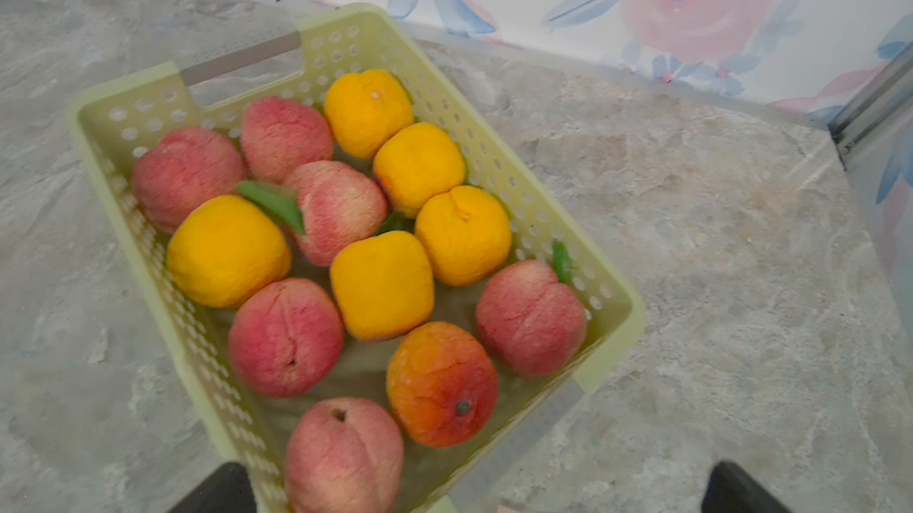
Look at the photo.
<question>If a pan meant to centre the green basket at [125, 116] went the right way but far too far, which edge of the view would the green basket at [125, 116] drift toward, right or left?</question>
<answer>right</answer>
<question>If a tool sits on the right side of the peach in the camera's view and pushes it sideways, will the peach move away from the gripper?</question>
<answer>yes</answer>
